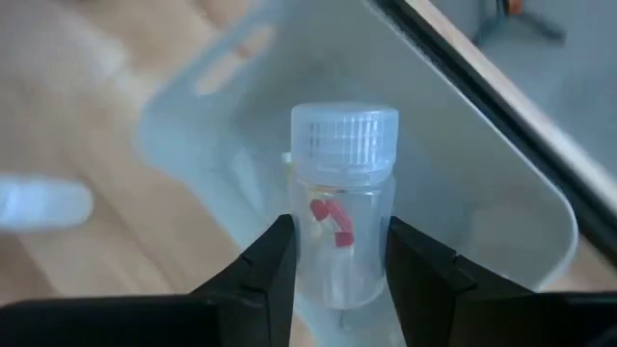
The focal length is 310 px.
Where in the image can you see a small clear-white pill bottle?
(342, 231)

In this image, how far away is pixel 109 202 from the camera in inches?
9.48

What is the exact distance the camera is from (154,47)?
256mm

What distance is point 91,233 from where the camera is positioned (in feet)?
0.783

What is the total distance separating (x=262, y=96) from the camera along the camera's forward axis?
22.5 cm

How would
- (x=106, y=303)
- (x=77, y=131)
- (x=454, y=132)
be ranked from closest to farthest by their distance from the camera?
1. (x=106, y=303)
2. (x=454, y=132)
3. (x=77, y=131)

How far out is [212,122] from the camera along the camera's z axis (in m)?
0.208

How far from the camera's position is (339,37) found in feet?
0.664

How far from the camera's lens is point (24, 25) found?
0.270 meters

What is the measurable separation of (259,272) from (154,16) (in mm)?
275

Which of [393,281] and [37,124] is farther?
[37,124]

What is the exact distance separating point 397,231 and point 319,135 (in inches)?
1.41

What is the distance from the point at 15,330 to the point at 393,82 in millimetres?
194

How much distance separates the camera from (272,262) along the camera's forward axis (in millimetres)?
72

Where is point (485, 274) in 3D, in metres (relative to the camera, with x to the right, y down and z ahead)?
(0.036, 0.021, 0.065)

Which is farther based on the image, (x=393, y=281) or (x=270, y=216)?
(x=270, y=216)

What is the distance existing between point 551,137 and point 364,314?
0.175 meters

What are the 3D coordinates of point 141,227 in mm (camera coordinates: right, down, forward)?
(-129, 40, 236)

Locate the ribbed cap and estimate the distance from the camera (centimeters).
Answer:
[344, 135], 8.4 centimeters
